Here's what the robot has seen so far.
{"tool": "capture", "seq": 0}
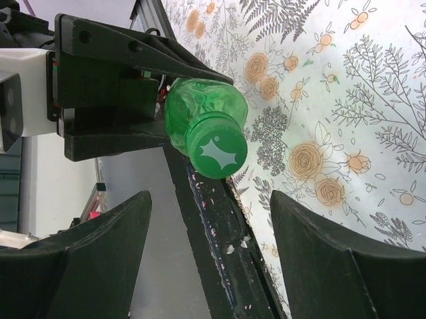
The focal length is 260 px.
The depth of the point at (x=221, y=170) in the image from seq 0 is 0.132m.
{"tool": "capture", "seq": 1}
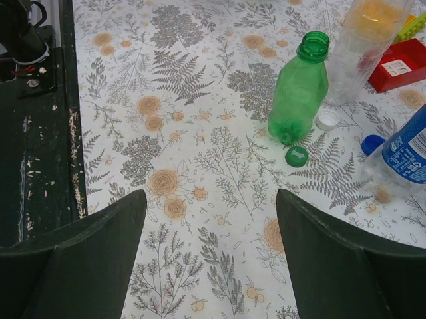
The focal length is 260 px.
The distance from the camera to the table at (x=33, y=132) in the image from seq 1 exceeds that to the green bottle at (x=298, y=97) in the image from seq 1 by 0.126m.
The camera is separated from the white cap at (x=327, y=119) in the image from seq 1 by 0.395m.
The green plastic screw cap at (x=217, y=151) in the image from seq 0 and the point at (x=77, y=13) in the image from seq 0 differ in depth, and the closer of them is the green plastic screw cap at (x=217, y=151) in the image from seq 0.
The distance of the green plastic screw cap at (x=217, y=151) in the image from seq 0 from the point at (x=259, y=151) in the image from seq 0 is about 0.213m.
